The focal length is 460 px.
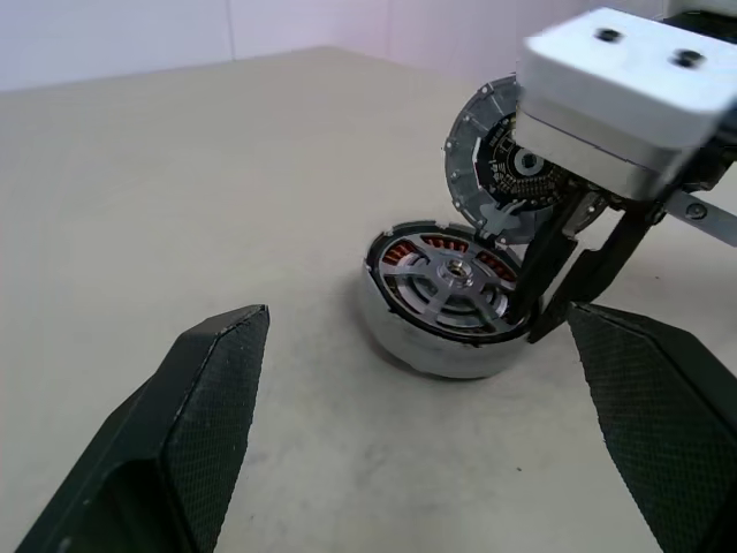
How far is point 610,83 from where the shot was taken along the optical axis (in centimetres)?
9.7

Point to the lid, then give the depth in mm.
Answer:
[491, 144], 184 mm

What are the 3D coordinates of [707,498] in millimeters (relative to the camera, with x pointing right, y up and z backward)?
(46, -30, -61)

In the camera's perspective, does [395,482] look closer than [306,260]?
Yes

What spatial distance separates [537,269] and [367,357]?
0.08 m

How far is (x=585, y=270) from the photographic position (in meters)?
0.18

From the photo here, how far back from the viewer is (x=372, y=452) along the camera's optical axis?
0.556 feet

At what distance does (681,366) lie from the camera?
0.07m

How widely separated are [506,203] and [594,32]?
0.292ft

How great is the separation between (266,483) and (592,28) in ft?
0.55

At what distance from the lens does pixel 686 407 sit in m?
0.07

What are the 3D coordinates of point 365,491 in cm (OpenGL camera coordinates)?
(-0.2, -7.4, -15.7)

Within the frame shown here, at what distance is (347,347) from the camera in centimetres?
21.1

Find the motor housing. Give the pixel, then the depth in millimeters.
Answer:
[420, 353], 193 millimeters

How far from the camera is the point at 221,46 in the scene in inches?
25.47

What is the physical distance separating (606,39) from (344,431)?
150 mm

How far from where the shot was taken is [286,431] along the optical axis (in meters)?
0.17

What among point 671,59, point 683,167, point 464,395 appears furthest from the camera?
point 464,395

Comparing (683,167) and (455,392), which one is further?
(455,392)
